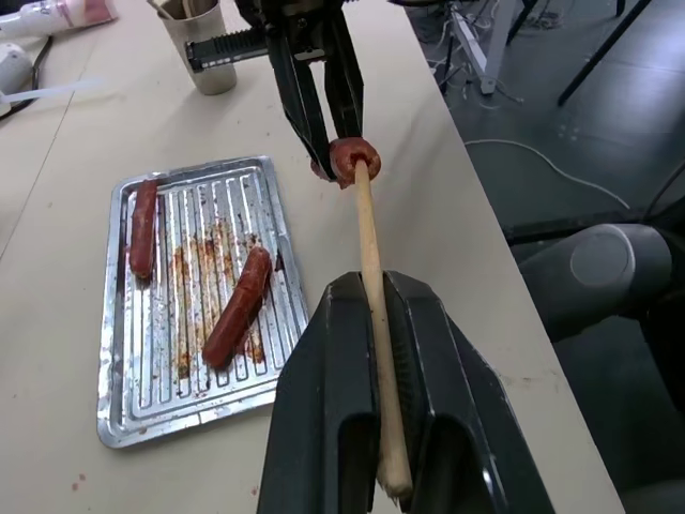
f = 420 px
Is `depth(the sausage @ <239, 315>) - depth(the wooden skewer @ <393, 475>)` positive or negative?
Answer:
Positive.
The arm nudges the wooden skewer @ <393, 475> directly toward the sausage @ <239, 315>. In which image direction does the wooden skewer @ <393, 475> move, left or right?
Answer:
Left.
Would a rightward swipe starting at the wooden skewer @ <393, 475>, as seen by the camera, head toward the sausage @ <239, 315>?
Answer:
No.
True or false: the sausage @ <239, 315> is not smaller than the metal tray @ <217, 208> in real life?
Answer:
False.
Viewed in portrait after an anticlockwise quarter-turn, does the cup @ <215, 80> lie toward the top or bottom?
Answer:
Bottom.
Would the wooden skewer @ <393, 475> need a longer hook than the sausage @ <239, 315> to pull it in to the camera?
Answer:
No.
